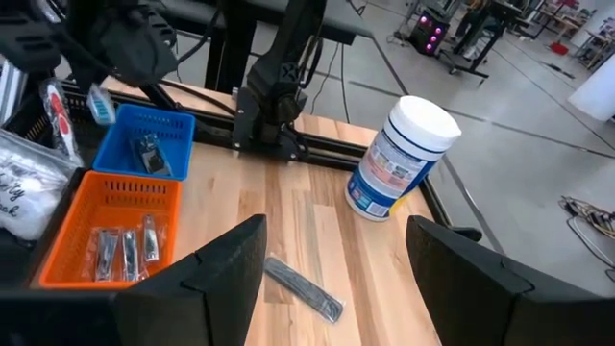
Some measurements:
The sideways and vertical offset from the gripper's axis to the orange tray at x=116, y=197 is 267 millimeters to the left and 121 millimeters down.
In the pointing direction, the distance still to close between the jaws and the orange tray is 284 millimeters.
